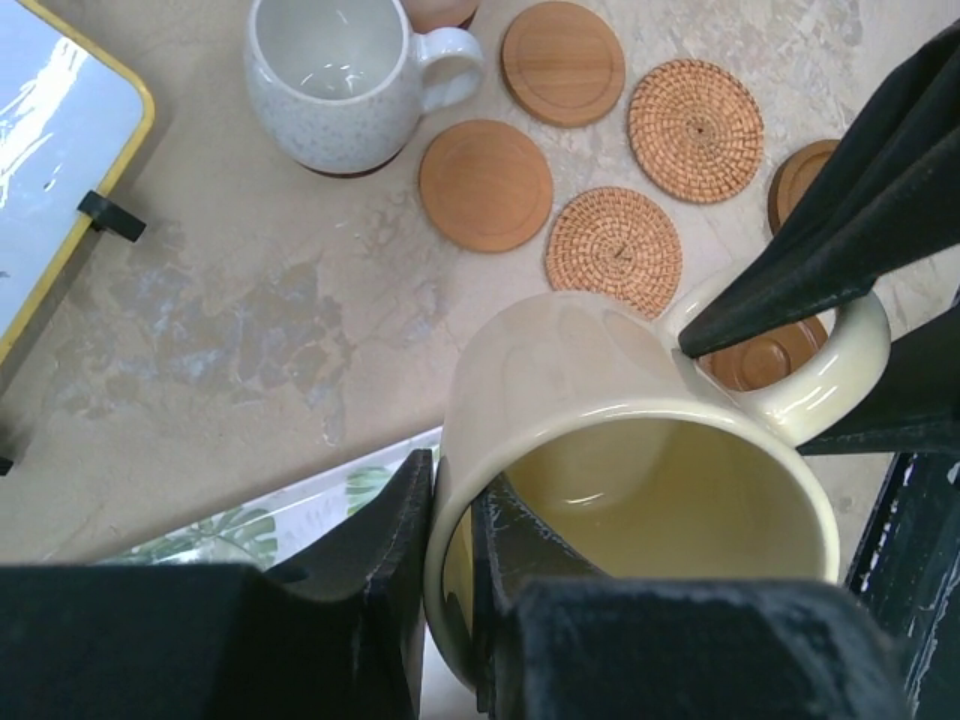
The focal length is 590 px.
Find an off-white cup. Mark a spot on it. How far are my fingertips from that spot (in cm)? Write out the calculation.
Where the fingertips would meet: at (455, 463), depth ≈ 14.8 cm
Off-white cup: at (335, 86), depth ≈ 37.2 cm
Ahead = object depth − fingertip depth = 37.2 − 14.8 = 22.4 cm
Right of the fingertips ≈ -9.0 cm
Down from the fingertips ≈ -20.4 cm
Straight-line distance = √(ahead² + right² + down²) = √(22.4² + (-9.0)² + (-20.4)²) = 31.6 cm
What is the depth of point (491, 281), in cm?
38.7
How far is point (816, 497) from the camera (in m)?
0.107
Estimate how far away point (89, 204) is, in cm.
30.8
